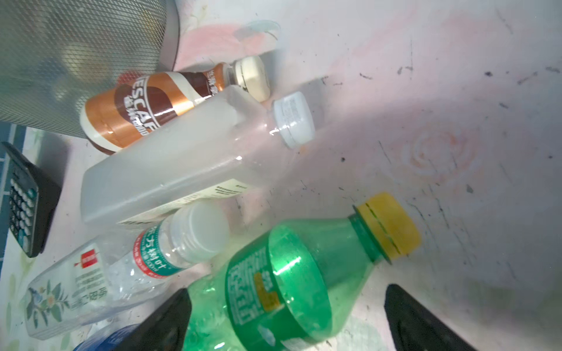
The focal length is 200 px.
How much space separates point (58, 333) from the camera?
0.562 feet

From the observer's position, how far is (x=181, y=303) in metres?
0.085

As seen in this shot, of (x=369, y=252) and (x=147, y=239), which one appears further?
(x=147, y=239)

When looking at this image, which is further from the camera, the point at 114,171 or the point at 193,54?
the point at 193,54

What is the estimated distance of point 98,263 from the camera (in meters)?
0.147

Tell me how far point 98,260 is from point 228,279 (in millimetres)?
118

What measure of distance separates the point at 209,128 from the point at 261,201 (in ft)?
0.228

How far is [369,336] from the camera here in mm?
126

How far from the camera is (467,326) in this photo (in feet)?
0.357

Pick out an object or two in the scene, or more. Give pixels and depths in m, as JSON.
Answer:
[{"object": "green bottle", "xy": [289, 273], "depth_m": 0.091}]

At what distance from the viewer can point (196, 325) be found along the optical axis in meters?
0.104

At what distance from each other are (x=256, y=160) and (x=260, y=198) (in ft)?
0.174

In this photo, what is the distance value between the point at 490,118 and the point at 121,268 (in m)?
0.259

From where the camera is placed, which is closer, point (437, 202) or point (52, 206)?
point (437, 202)

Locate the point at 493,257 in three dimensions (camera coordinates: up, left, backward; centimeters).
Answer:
(-3.8, -11.4, -10.8)

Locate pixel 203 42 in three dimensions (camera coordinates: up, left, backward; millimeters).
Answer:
(147, 91, -219)

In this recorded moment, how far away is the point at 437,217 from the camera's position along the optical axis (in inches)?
4.73

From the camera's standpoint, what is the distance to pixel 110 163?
0.537 ft
